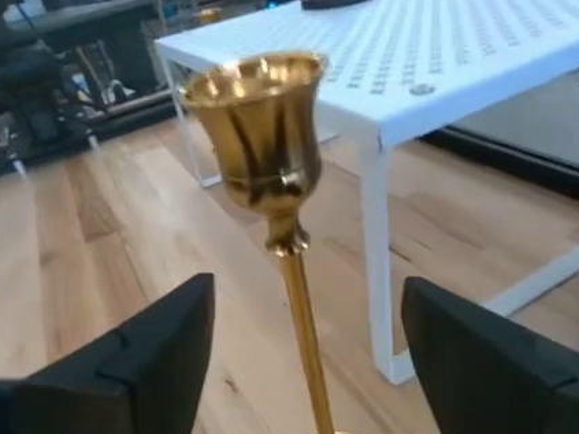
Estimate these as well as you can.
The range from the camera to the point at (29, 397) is 1.4 inches.
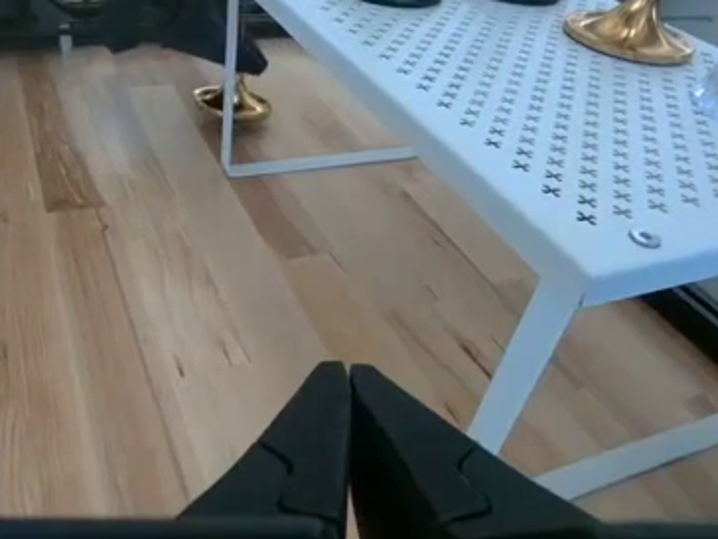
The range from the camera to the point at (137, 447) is 11.2 inches.
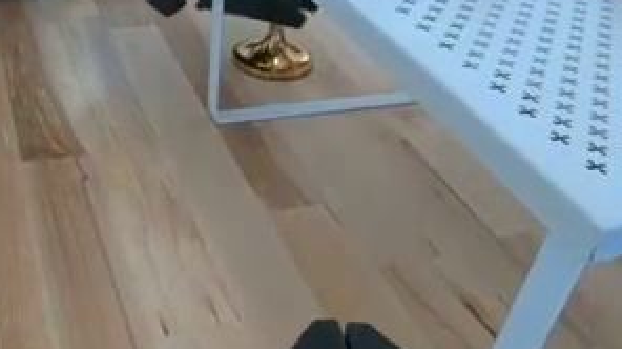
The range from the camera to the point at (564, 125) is 8.8 inches.
